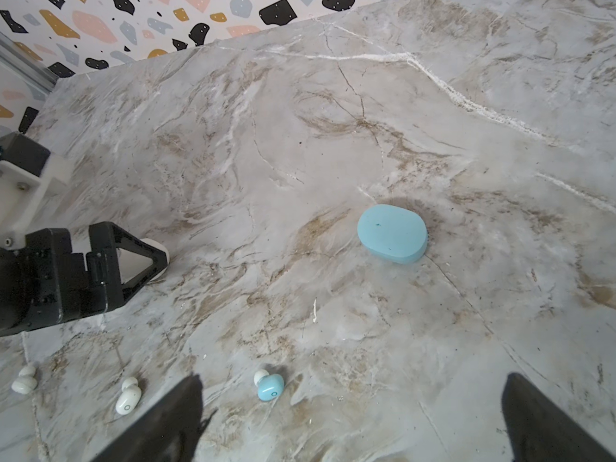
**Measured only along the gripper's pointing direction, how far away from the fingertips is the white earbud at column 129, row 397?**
0.115 metres

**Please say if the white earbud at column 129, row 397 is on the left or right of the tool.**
left

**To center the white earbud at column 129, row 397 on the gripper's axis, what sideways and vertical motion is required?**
0.200 metres left, 0.170 metres down

